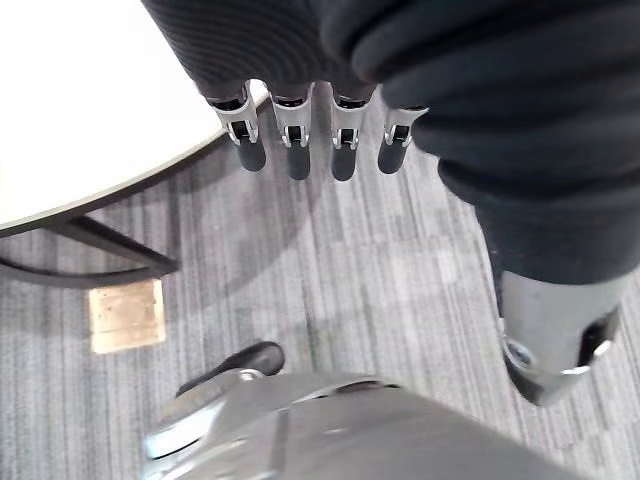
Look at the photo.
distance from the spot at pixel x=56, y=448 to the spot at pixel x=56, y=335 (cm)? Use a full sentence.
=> The actual distance between the spot at pixel x=56, y=448 and the spot at pixel x=56, y=335 is close to 19.6 cm.
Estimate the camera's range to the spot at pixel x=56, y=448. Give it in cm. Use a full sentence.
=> The estimated depth of the spot at pixel x=56, y=448 from the camera is 52.7 cm.
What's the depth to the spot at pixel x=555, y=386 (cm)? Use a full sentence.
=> The distance from the camera to the spot at pixel x=555, y=386 comes out to 12.3 cm.
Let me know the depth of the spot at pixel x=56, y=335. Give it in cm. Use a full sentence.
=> The distance from the camera to the spot at pixel x=56, y=335 is 55.8 cm.
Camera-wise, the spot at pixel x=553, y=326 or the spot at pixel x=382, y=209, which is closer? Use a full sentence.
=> Between the spot at pixel x=382, y=209 and the spot at pixel x=553, y=326, the nearer to the camera turns out to be the spot at pixel x=553, y=326.
